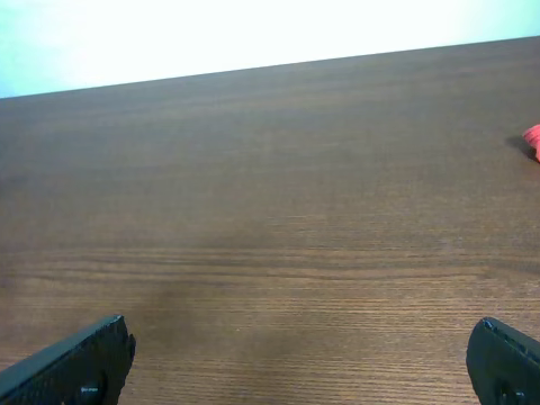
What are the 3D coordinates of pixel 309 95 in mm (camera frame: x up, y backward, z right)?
(147, -494, 55)

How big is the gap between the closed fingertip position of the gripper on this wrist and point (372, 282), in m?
0.18

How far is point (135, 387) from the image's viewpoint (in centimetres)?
24.6

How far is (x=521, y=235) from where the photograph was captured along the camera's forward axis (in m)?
0.26

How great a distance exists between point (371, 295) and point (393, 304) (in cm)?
1.6

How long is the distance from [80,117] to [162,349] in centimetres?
45.5

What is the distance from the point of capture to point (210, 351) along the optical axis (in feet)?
0.83

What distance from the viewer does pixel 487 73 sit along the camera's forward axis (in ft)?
1.46

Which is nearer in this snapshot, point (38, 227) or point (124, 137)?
point (38, 227)

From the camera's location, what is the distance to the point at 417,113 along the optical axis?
1.349 ft

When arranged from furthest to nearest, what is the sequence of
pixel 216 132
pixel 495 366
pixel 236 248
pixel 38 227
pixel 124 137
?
pixel 124 137, pixel 216 132, pixel 38 227, pixel 236 248, pixel 495 366

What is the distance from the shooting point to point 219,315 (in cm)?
27.2

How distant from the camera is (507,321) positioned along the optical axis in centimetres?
22.0

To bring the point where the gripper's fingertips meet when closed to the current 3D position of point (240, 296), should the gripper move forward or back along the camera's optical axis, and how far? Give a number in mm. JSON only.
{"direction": "forward", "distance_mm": 186}

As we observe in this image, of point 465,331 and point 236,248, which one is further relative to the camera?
point 236,248

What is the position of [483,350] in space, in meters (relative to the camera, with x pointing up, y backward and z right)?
(-0.036, -0.085, 0.052)

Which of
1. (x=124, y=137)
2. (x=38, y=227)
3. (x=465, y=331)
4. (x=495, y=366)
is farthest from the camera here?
(x=124, y=137)

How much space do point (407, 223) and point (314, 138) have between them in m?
0.16

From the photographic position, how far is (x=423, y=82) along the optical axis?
18.14 inches

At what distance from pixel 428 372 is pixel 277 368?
0.09 meters

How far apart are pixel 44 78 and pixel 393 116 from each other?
0.61 meters

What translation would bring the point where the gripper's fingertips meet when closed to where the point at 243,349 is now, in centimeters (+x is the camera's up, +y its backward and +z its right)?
(-6.4, -15.4, -2.5)

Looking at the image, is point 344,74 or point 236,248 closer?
point 236,248

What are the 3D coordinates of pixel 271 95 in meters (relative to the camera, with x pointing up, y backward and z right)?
(0.152, -0.517, 0.004)

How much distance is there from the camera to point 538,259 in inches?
9.69

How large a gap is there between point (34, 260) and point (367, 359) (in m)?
0.32

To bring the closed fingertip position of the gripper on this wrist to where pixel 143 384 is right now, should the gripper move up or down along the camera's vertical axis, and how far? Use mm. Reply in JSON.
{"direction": "down", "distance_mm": 85}
